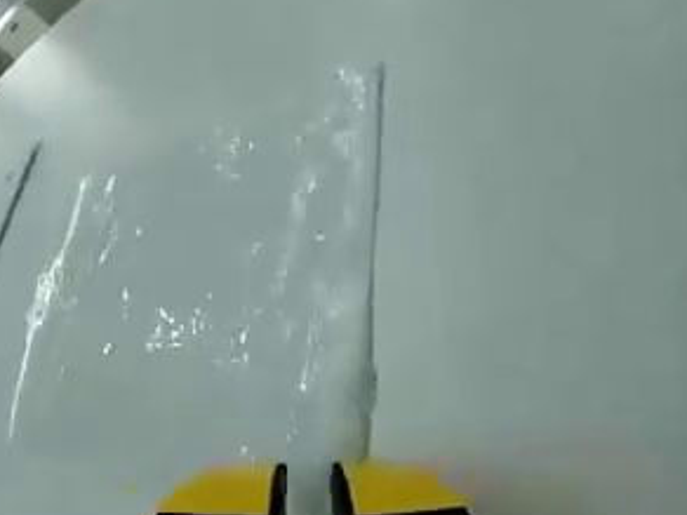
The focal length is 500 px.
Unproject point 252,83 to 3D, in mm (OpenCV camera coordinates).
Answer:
(-46, -91, 247)

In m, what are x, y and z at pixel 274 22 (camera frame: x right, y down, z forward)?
(-0.039, -0.138, 0.269)

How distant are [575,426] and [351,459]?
0.06 metres

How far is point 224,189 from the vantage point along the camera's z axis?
0.709 feet

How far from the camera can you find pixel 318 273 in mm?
168

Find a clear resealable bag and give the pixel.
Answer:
[217, 266]

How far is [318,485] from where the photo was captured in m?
0.13

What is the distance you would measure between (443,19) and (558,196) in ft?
0.34

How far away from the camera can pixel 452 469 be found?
11.8 centimetres

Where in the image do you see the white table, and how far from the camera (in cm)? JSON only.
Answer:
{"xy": [664, 184], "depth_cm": 11.9}

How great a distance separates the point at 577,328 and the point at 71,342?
0.750ft

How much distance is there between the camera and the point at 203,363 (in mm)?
176

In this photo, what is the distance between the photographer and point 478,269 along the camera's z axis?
0.14 m

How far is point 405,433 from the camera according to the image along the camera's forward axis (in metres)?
0.13

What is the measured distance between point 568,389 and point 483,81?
0.11 meters

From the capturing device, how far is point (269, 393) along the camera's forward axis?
0.511 feet

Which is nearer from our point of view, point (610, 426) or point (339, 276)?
point (610, 426)

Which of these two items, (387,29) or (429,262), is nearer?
(429,262)

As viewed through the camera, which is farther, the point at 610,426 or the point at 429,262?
the point at 429,262
